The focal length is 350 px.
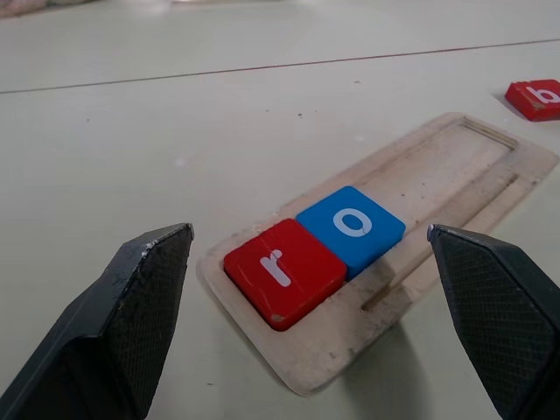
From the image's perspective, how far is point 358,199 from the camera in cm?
14.2

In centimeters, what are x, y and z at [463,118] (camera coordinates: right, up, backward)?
(10.8, 5.5, -20.1)

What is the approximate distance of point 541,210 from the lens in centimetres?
14.9

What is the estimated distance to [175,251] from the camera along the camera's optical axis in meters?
0.089

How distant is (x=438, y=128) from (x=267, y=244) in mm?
131

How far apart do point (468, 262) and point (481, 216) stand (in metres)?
0.077

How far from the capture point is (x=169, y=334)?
0.082m

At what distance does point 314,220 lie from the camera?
0.133m

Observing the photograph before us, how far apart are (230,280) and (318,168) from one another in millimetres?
73

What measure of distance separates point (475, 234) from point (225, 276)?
7.8cm

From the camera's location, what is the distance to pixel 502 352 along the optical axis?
0.069 metres

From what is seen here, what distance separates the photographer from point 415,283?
120 mm

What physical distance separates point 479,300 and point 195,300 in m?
0.082

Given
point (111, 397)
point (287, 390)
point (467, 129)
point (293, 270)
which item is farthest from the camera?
point (467, 129)

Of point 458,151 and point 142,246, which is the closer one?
point 142,246

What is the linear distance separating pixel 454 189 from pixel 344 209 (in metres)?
0.059

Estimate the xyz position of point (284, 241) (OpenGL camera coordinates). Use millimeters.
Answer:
(2, -11, -124)

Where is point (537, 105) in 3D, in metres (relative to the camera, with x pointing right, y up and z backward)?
(0.152, 0.063, -0.200)

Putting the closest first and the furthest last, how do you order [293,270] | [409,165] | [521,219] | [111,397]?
[111,397]
[293,270]
[521,219]
[409,165]

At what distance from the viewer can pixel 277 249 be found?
0.400ft

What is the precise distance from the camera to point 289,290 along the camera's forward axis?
111mm

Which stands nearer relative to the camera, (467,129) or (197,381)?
(197,381)

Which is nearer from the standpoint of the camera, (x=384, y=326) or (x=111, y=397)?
(x=111, y=397)
